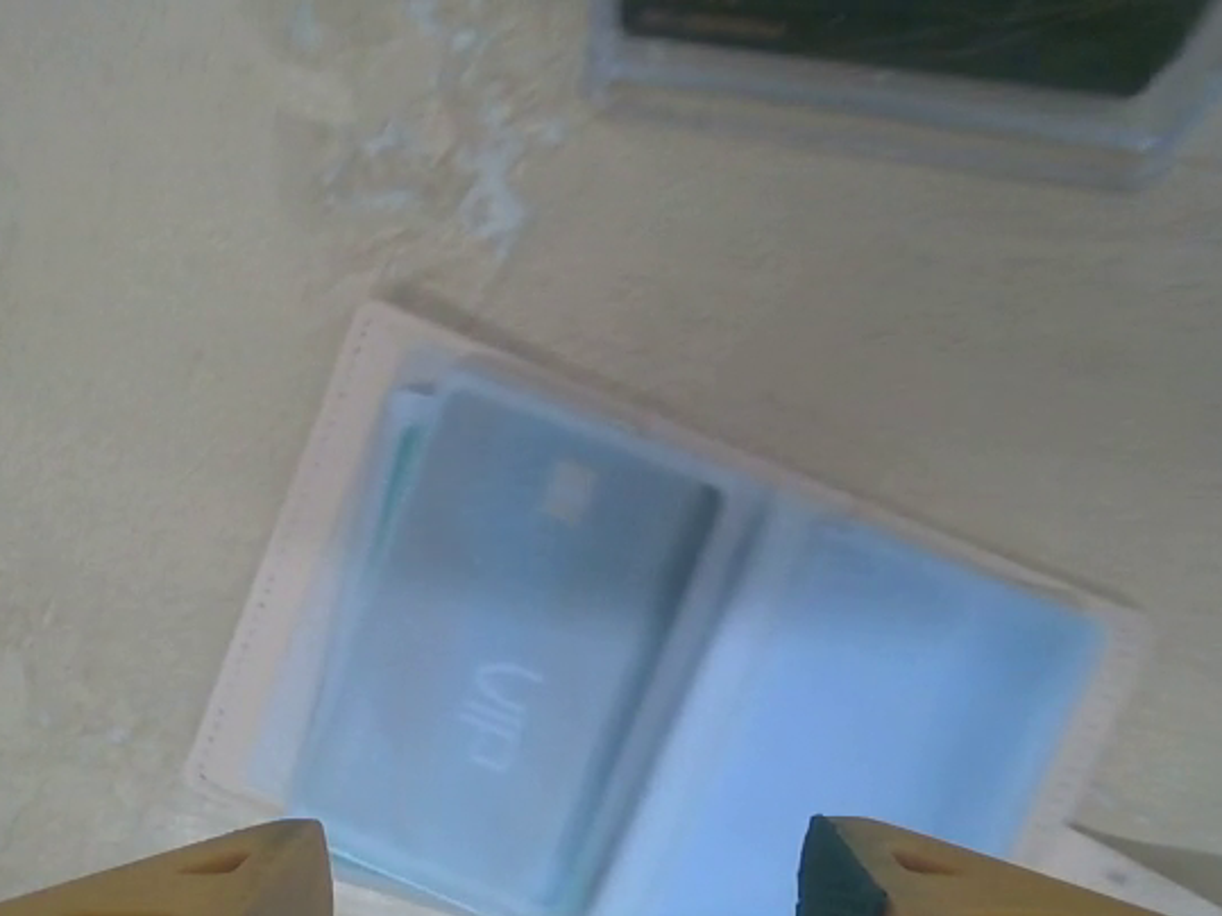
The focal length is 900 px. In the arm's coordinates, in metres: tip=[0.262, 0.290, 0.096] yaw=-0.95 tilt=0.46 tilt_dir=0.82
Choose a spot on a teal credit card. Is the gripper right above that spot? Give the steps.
Teal credit card: at (513, 667)
Going straight down, the gripper lands at: (612, 708)
Gap right in the picture ≈ -0.019 m
Gap up in the picture ≈ 0.008 m
Picture right, in the arm's axes = (cos(yaw), sin(yaw)) = (cos(-0.95), sin(-0.95)) = (0.582, -0.813)
Picture up, in the arm's axes = (-sin(yaw), cos(yaw)) = (0.813, 0.582)
Move = gap right × picture right + gap up × picture up = -0.019 × (0.582, -0.813) + 0.008 × (0.813, 0.582) = (-0.005, 0.020) m
Target = tip + move = (0.262, 0.290) + (-0.005, 0.020) = (0.257, 0.310) m
Length of the move = √((-0.005)² + 0.020²) = 0.021 m
Lined up (within 0.02 m)? 0.021 ≥ 0.02, so no
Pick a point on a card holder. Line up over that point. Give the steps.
Card holder: at (910, 751)
Going straight down, the gripper lands at: (612, 708)
Gap right in the picture ≈ 0.056 m
Gap up in the picture ≈ -0.008 m
Picture right, in the arm's axes = (cos(yaw), sin(yaw)) = (cos(-0.95), sin(-0.95)) = (0.582, -0.813)
Picture up, in the arm's axes = (-sin(yaw), cos(yaw)) = (0.813, 0.582)
Move = gap right × picture right + gap up × picture up = 0.056 × (0.582, -0.813) + (-0.008) × (0.813, 0.582) = (0.026, -0.050) m
Target = tip + move = (0.262, 0.290) + (0.026, -0.050) = (0.288, 0.240) m
Length of the move = √(0.026² + (-0.050)²) = 0.056 m
Lined up to begin with (within 0.02 m)? 0.056 ≥ 0.02, so no
